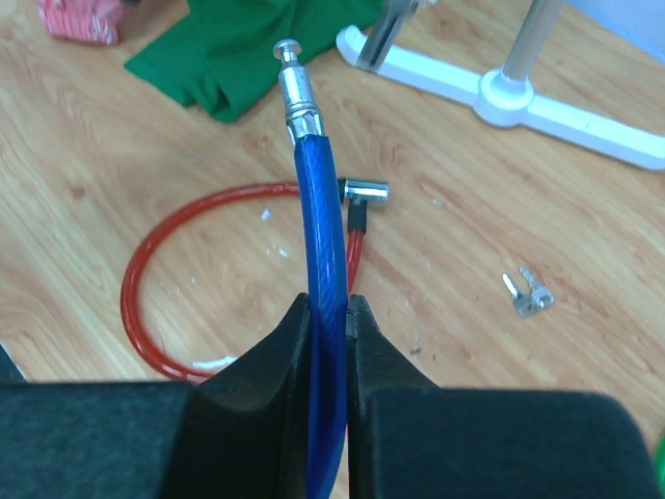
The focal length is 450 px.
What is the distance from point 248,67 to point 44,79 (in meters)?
0.22

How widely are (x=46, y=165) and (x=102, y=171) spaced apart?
0.174 feet

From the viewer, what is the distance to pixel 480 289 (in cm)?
38.5

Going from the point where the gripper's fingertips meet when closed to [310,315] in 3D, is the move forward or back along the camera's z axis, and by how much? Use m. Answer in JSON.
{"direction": "back", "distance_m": 0.026}

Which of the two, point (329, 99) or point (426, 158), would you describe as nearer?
point (426, 158)

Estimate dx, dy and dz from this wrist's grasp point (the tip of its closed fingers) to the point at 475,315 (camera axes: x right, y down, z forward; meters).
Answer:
(0.121, 0.038, 0.226)

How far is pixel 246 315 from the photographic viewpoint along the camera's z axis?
1.217ft

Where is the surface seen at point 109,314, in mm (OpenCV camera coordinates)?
(-180, 53, 369)

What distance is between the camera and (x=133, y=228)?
40.2 cm

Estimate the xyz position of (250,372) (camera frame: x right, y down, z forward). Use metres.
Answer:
(-0.015, 0.023, 0.083)

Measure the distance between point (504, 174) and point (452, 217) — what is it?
0.254 feet

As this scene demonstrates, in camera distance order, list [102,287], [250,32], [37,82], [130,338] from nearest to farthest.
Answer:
1. [130,338]
2. [102,287]
3. [250,32]
4. [37,82]

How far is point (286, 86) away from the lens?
0.14m

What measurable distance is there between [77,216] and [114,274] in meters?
0.07

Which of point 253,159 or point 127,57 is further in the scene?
point 127,57

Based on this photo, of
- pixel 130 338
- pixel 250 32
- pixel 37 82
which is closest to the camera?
pixel 130 338

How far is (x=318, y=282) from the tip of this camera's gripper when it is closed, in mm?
22

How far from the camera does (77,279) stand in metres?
0.38

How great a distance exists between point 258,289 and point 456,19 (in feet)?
1.33

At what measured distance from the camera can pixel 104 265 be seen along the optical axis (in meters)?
0.39

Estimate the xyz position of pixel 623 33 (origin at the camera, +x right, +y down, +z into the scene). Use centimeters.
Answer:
(35.8, -26.4, 52.5)

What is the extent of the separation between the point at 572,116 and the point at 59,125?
512 millimetres

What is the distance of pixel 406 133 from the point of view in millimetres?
454

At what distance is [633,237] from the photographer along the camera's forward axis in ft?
1.35

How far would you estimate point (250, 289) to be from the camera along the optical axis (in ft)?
1.25

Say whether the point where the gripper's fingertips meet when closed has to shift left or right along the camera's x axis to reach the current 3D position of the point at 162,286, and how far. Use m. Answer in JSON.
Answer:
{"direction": "left", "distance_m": 0.142}

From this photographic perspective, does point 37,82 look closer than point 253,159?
No
